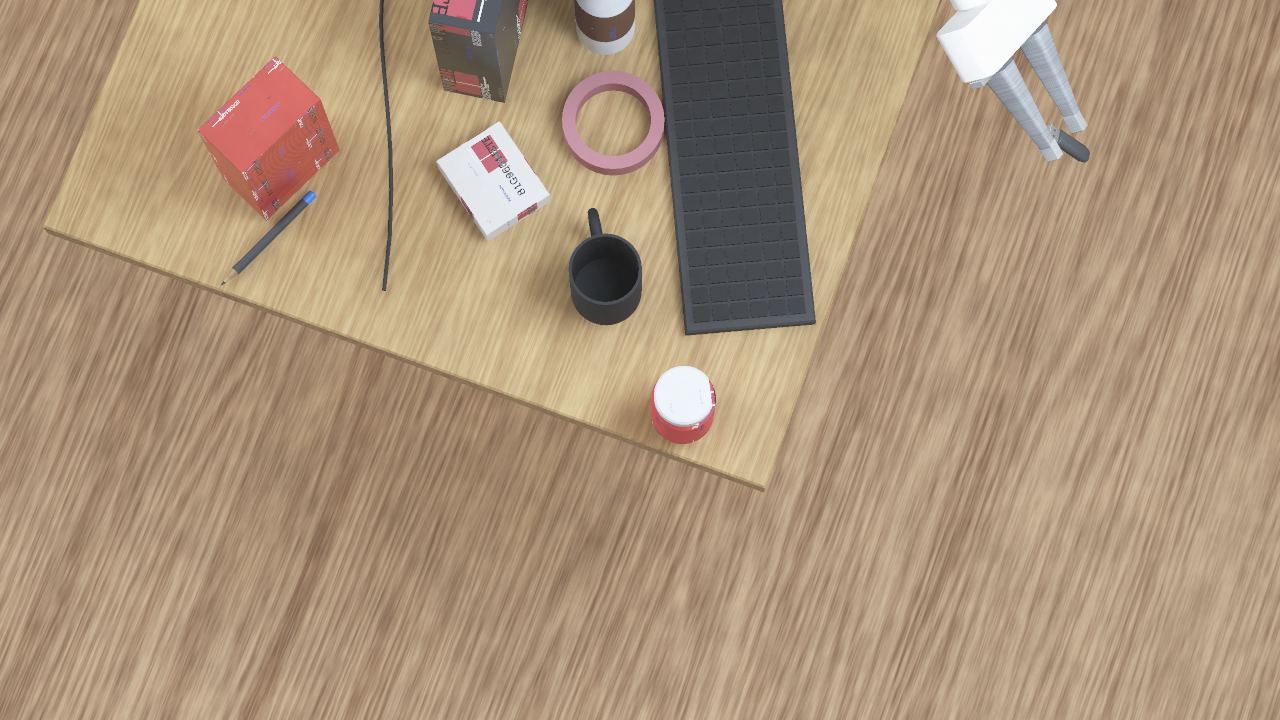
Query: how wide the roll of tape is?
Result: around 0.10 m
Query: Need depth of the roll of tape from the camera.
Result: around 2.77 m
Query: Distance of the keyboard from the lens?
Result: around 2.76 m
